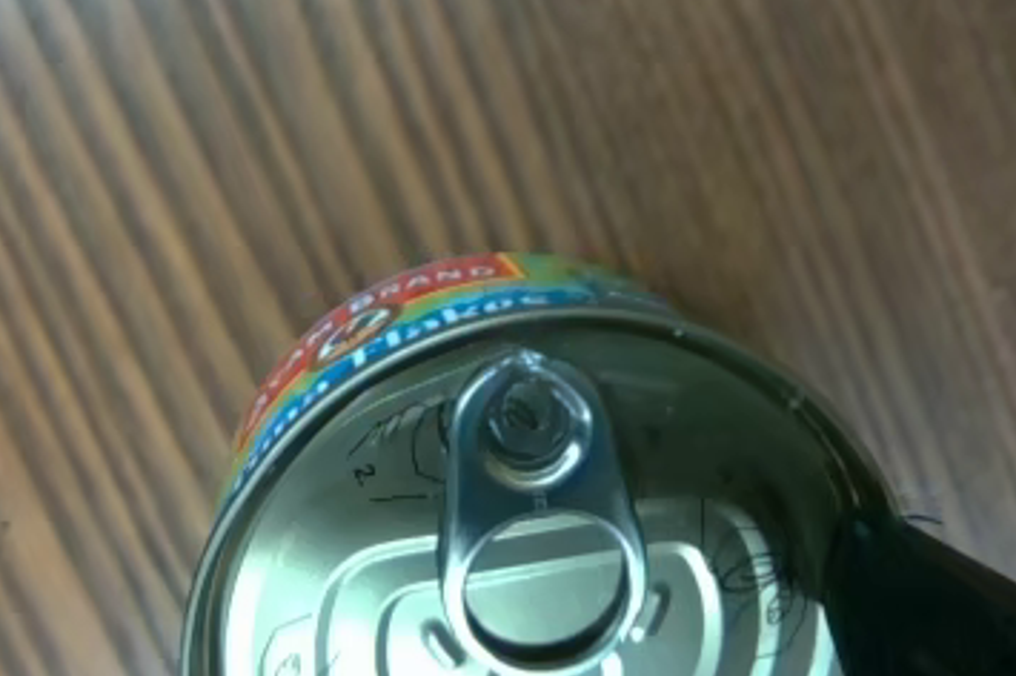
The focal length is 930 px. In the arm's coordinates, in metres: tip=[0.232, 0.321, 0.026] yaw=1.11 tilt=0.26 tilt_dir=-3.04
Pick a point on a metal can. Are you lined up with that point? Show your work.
Metal can: pixel (522, 531)
Spot straight below the gripper: (381, 550)
Gap right in the picture: about 0.013 m
Gap up in the picture: about 0.004 m
Picture right, in the arm's axes = (cos(yaw), sin(yaw)) = (cos(1.11), sin(1.11)) = (0.445, 0.896)
Picture up, in the arm's axes = (-sin(yaw), cos(yaw)) = (-0.896, 0.445)
Move = gap right * picture right + gap up * picture up = 0.013 * (0.445, 0.896) + 0.004 * (-0.896, 0.445) = (0.002, 0.013) m
New position = tip + move = (0.232, 0.321) + (0.002, 0.013) = (0.234, 0.334) m
Distance to move = sqrt(0.002^2 + 0.013^2) = 0.013 m
Lined up (within 0.02 m)? 0.013 < 0.02, so yes
